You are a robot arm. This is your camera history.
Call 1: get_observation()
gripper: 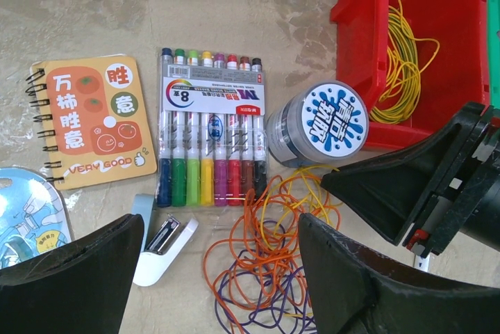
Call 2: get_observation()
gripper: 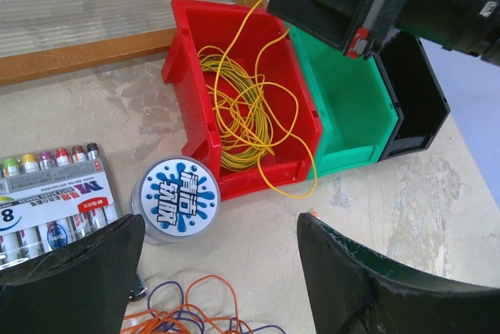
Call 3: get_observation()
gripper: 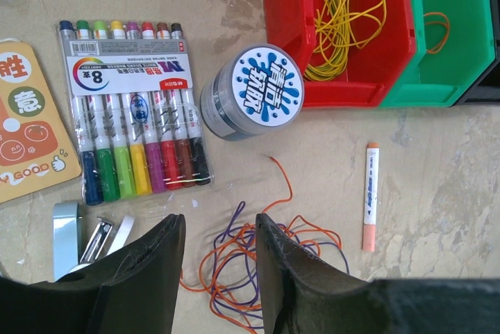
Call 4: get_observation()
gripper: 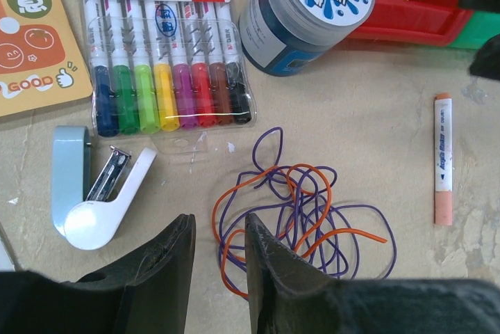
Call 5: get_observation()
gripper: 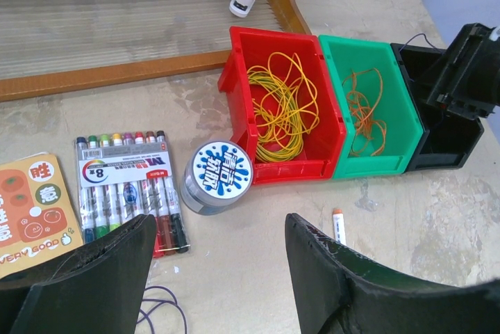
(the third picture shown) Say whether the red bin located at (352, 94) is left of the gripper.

Nope.

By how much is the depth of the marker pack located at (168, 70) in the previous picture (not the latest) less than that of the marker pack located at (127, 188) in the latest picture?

12.0 cm.

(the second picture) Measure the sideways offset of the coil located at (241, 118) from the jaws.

Right: 1.5 cm.

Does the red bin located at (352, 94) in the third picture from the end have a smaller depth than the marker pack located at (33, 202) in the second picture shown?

Nope.

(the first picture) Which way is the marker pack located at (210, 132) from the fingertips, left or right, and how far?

Left: 1.4 cm.

